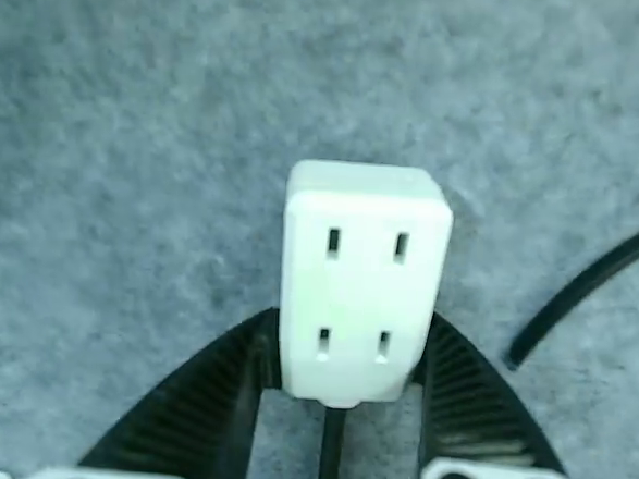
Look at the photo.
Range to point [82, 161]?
11.0 centimetres.

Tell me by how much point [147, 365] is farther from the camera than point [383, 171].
3.1 centimetres.

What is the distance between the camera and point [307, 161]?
10.2 centimetres.

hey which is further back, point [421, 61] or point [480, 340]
Point [480, 340].

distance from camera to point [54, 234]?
11.7 centimetres.

